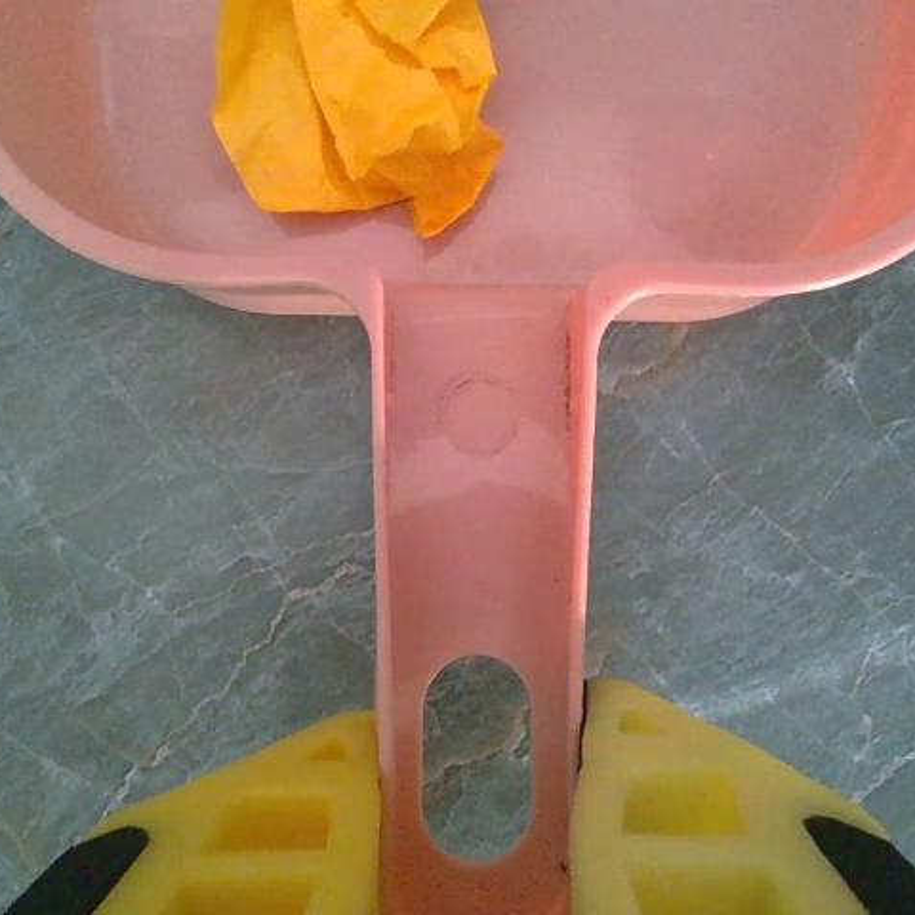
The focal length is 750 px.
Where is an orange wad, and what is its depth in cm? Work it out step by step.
Pixel: (361, 105)
Edges: (214, 119), (481, 119)
Size in pixels = 481 - 214 = 267 px
Real size ~ 4.0 cm
Depth = focal length * real size / size in pixels = 750 * 4.0 / 267 = 11.2 cm
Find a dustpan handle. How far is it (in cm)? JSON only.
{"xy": [477, 496], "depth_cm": 8.8}
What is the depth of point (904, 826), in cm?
12.3
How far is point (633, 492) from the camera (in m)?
0.122
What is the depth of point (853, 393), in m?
0.123
